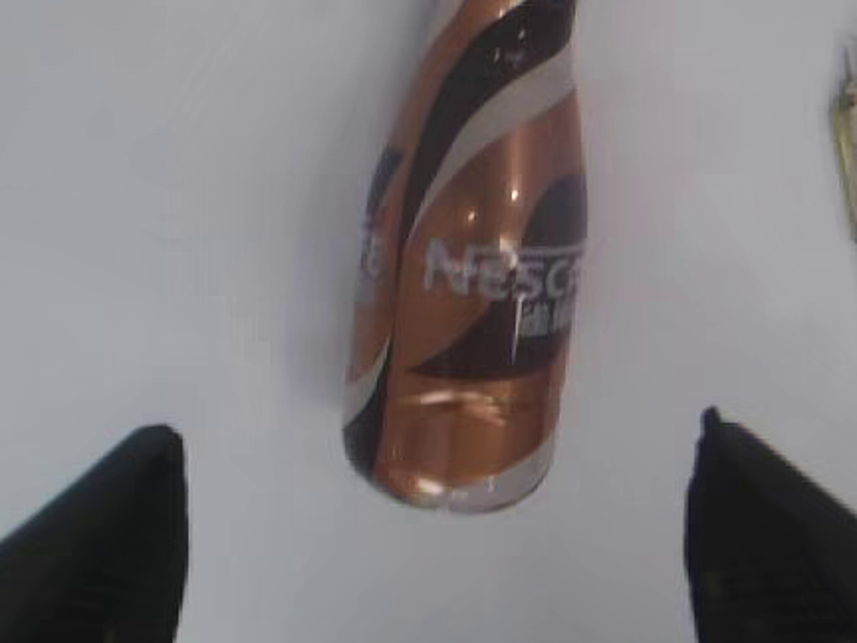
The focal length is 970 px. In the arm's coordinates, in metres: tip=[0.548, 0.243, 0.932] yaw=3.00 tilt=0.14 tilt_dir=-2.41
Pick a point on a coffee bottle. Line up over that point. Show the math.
Coffee bottle: at (479, 223)
Going straight down, the gripper lands at: (389, 247)
Error right in the picture ≈ 0.021 m
Error up in the picture ≈ 0.008 m
Picture right, in the arm's axes = (cos(yaw), sin(yaw)) = (cos(3.00), sin(3.00)) = (-0.990, 0.141)
Picture up, in the arm's axes = (-sin(yaw), cos(yaw)) = (-0.141, -0.990)
Move = error right × picture right + error up × picture up = 0.021 × (-0.990, 0.141) + 0.008 × (-0.141, -0.990) = (-0.022, -0.005) m
Target = tip + move = (0.548, 0.243) + (-0.022, -0.005) = (0.526, 0.238) m
Distance to move = √((-0.022)² + (-0.005)²) = 0.023 m
Already lined up (within 0.02 m)? 0.023 ≥ 0.02, so no
